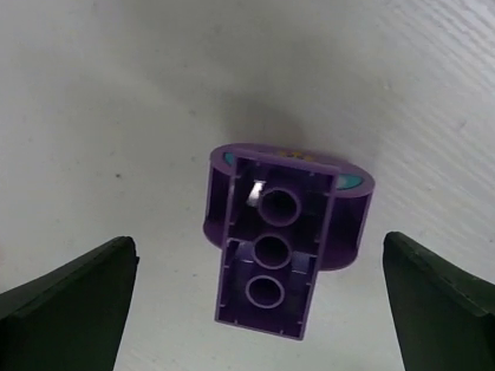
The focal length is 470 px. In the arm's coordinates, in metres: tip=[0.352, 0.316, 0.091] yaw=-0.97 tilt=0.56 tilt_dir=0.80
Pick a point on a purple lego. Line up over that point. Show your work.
Purple lego: at (287, 210)
Going straight down, the gripper lands at: (259, 244)
Gap right in the image ≈ 0.010 m
Gap up in the image ≈ 0.013 m
Image right, in the arm's axes = (cos(yaw), sin(yaw)) = (cos(-0.97), sin(-0.97)) = (0.565, -0.825)
Image up, in the arm's axes = (-sin(yaw), cos(yaw)) = (0.825, 0.565)
Move = gap right * image right + gap up * image up = 0.010 * (0.565, -0.825) + 0.013 * (0.825, 0.565) = (0.016, -0.001) m
Target = tip + move = (0.352, 0.316) + (0.016, -0.001) = (0.368, 0.315) m
Length of the move = sqrt(0.016^2 + (-0.001)^2) = 0.016 m
Lined up before moving (within 0.02 m)? 0.016 < 0.02, so yes
